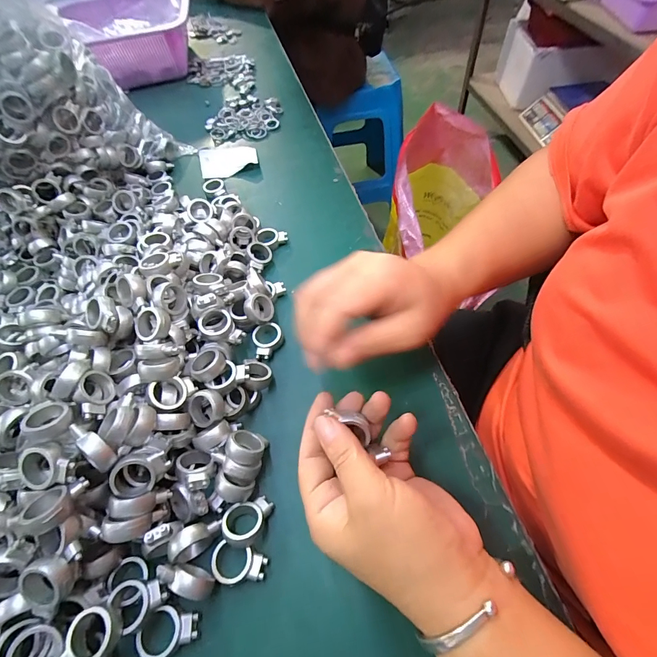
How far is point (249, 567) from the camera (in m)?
0.218
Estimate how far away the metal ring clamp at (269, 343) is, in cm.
30.9
